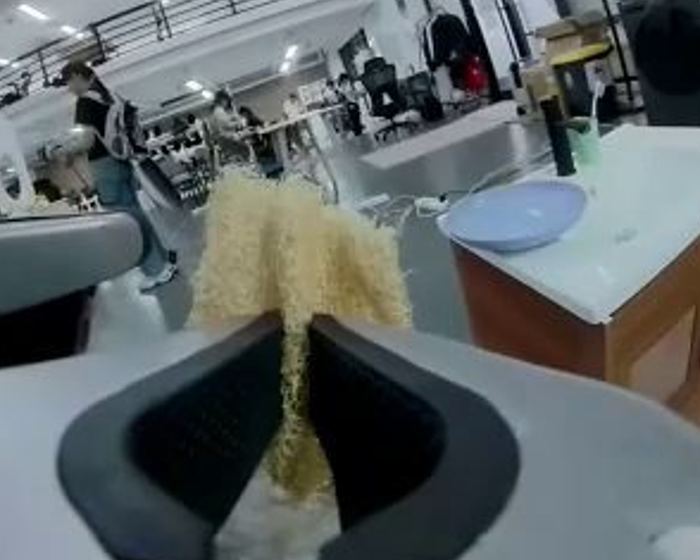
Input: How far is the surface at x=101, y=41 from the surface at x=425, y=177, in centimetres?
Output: roughly 618.3 cm
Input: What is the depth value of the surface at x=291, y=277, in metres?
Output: roughly 0.112 m
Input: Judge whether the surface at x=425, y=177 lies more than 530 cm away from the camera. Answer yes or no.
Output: no
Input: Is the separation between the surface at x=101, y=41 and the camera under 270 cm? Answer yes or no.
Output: no
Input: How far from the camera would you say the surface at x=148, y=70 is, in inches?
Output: roughly 185.1 in
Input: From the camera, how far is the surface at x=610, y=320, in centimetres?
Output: roughly 40.5 cm
